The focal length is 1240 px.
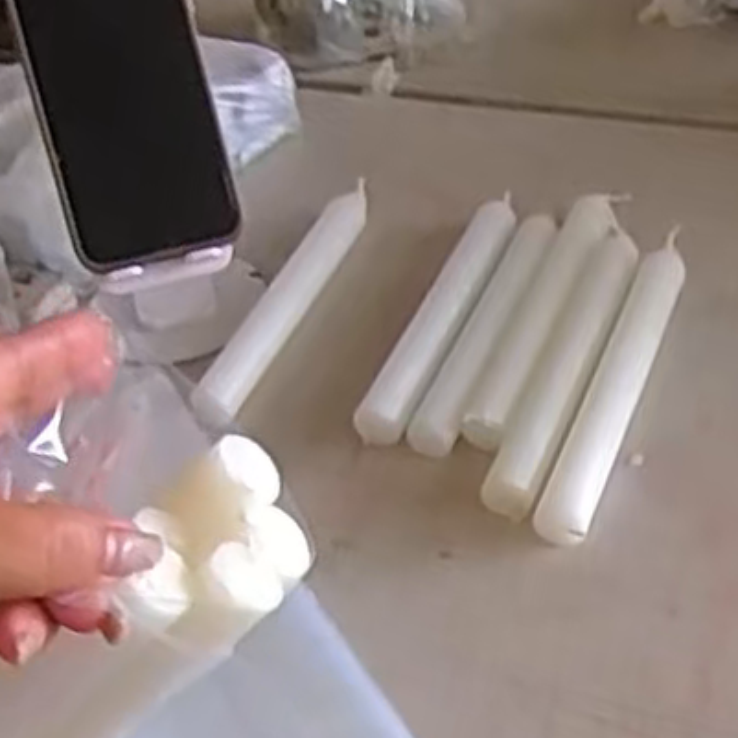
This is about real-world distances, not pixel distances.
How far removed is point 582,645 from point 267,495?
17.8 centimetres

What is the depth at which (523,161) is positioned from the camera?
77.1 centimetres

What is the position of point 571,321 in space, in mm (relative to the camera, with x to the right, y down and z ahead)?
(99, -23, 607)

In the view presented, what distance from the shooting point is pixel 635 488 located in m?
0.53

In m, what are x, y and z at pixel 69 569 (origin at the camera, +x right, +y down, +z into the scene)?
(-0.069, 0.046, 0.286)

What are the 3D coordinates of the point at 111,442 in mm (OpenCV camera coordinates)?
(-116, 34, 564)

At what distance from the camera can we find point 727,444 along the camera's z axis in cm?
54.7

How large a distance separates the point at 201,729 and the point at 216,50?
18.95 inches

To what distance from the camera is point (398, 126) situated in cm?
83.3

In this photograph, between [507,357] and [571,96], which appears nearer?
[507,357]

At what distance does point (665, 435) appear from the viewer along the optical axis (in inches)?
21.86

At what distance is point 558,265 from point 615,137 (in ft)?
0.61

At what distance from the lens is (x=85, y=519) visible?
0.30m

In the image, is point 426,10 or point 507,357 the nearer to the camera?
point 507,357

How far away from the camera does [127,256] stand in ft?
2.00

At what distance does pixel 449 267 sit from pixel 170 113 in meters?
0.16

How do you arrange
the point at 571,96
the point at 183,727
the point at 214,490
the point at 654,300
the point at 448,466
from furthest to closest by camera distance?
the point at 571,96
the point at 654,300
the point at 448,466
the point at 183,727
the point at 214,490

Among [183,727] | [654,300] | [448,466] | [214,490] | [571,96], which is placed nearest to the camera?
[214,490]

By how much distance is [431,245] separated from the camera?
69.2cm

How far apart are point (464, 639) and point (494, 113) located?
45.5cm

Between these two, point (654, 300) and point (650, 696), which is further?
point (654, 300)

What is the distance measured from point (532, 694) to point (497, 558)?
0.244ft

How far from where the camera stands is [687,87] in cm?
85.8
